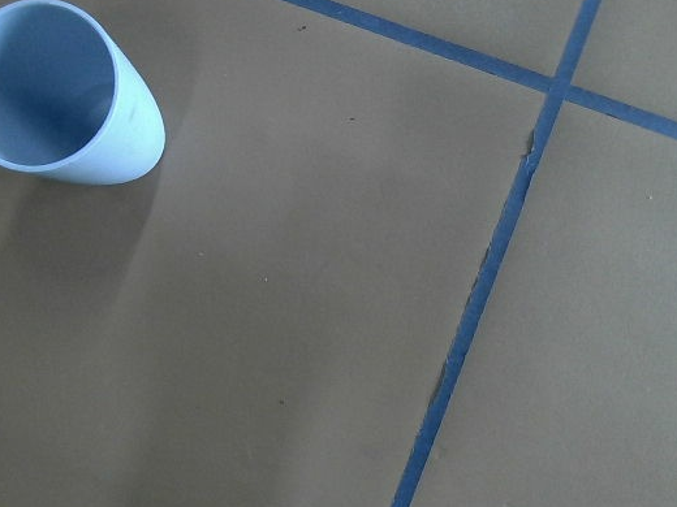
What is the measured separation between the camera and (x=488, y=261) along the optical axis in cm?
36.1

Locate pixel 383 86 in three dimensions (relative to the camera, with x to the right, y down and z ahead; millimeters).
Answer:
(27, -102, 367)

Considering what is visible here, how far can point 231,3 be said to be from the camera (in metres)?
0.371

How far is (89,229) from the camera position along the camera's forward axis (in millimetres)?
367

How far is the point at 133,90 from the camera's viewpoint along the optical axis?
28.4 centimetres

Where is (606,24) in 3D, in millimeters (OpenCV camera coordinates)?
(161, -139, 366)

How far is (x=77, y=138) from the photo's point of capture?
360 millimetres

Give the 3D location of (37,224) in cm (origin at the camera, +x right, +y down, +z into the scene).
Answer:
(-18.7, -1.8, 36.7)

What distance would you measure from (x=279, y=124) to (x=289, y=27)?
61mm

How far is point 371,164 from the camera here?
0.365 metres

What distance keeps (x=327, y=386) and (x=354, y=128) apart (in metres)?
0.157

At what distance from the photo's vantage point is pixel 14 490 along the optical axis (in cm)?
36.0

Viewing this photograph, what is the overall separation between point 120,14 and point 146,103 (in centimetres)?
10.3

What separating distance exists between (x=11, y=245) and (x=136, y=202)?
83mm

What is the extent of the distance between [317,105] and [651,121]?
20.0 centimetres

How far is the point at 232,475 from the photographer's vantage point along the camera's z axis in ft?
1.174

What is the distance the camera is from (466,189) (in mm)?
363

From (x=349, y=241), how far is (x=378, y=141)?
0.208ft
